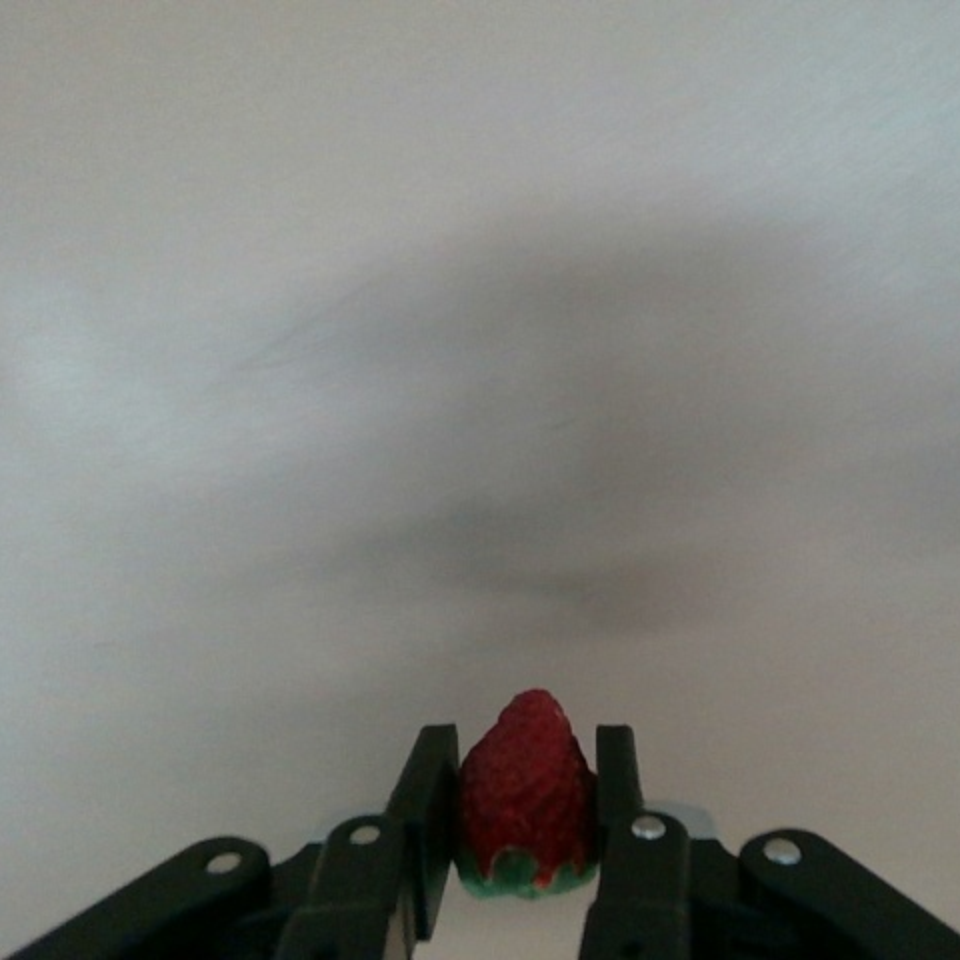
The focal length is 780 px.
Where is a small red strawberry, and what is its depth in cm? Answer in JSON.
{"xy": [525, 805], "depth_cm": 13.5}
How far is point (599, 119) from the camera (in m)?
0.231
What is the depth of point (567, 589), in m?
0.284
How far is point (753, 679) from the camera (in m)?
0.281
